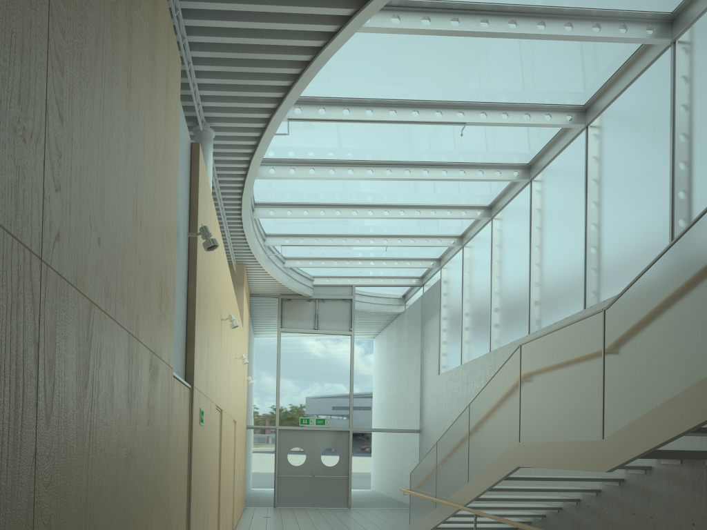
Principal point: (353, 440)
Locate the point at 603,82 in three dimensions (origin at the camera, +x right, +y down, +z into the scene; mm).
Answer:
(3077, -4404, 7211)

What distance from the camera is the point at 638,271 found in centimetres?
666

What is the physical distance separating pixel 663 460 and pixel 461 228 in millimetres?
7857

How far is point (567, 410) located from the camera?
501cm

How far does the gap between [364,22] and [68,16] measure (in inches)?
166

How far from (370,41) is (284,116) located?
1.19m

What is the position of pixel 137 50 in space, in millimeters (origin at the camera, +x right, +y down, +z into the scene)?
(-1000, -1807, 2718)

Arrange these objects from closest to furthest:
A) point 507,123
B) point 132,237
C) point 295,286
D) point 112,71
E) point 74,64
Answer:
point 74,64, point 112,71, point 132,237, point 507,123, point 295,286

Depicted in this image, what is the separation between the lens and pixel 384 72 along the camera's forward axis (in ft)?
22.3

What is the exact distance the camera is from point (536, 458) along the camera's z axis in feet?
18.2

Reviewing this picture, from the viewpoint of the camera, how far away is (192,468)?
16.3 feet

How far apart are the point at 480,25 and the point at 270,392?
1078 cm

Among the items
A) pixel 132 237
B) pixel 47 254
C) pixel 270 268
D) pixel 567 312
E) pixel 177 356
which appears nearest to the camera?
pixel 47 254

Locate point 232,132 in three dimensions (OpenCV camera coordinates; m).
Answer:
(-1.45, -3.69, 7.03)

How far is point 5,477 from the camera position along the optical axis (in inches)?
57.6

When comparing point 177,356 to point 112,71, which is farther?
point 177,356

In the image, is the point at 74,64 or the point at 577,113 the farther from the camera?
the point at 577,113

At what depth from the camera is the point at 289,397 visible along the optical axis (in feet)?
51.5

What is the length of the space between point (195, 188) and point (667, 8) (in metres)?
5.15

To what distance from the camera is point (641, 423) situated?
398 cm

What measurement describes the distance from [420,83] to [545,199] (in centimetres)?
296

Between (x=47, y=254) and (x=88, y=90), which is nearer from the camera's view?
(x=47, y=254)

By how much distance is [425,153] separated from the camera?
29.1ft
